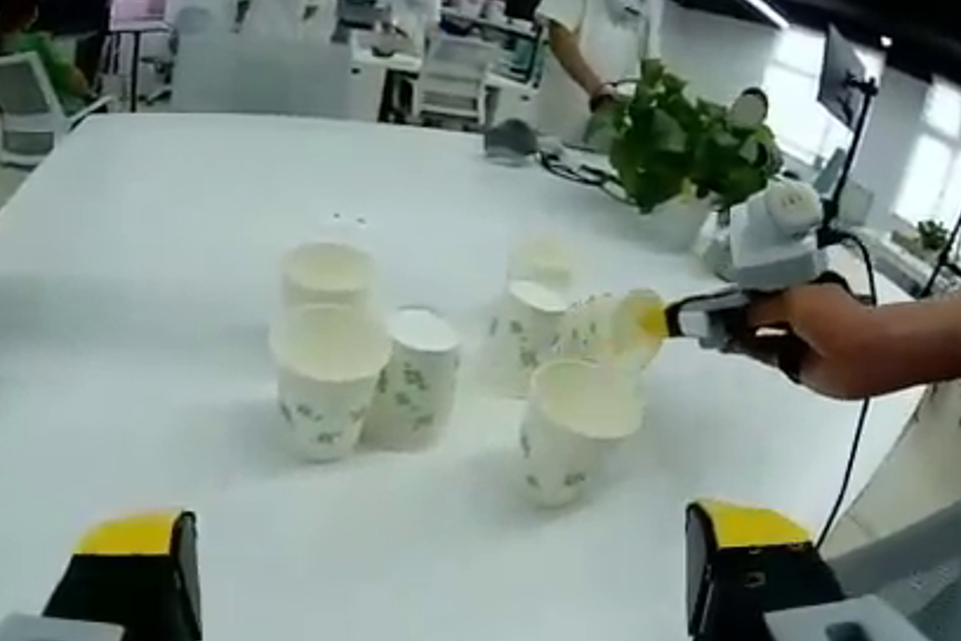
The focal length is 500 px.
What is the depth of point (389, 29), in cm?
353.0
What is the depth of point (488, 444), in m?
0.360
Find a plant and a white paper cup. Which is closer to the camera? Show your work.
Plant: pixel (677, 142), depth ≈ 74.3 cm
White paper cup: pixel (330, 352), depth ≈ 29.1 cm
Compare the depths: 29.1 < 74.3
Closer: white paper cup
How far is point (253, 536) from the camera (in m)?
0.249
